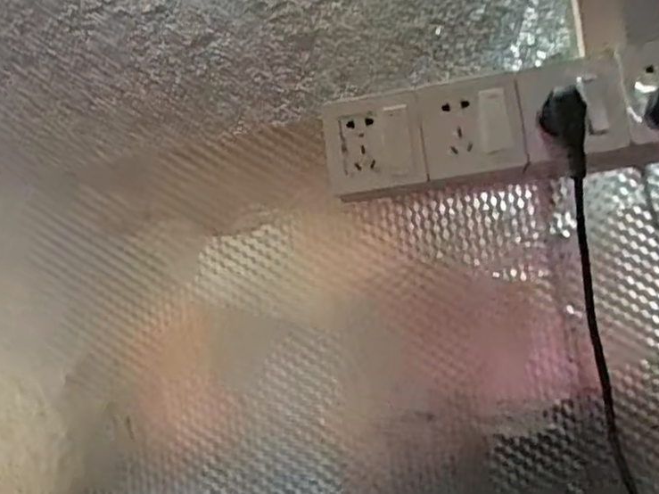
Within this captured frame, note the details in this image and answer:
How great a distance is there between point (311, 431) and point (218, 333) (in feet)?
0.441

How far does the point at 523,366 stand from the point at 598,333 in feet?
0.243

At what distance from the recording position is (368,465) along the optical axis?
2.129 feet

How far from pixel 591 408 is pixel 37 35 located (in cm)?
69.1

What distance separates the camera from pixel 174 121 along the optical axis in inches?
28.32

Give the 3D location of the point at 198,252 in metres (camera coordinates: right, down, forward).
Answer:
(-0.135, 0.006, 0.705)

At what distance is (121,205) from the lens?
721 mm

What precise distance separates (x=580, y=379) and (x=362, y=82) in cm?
36.1

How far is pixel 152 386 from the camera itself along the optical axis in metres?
0.702

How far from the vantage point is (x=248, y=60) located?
0.717 m

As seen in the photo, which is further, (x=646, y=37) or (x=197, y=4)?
(x=197, y=4)

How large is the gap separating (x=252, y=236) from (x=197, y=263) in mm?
66

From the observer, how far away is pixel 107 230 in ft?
2.378

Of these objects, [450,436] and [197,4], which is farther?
[197,4]

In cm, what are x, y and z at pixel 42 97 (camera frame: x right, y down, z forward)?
(-31.1, -16.2, 74.9)

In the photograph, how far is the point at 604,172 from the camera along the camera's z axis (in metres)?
0.621

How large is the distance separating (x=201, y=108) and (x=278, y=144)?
9.2 centimetres

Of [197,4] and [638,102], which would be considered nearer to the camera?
[638,102]

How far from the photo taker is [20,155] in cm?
75.2

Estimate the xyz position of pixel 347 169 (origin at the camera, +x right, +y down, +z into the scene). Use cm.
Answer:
(1.7, -7.3, 64.8)

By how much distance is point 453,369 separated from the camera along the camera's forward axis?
0.644 metres
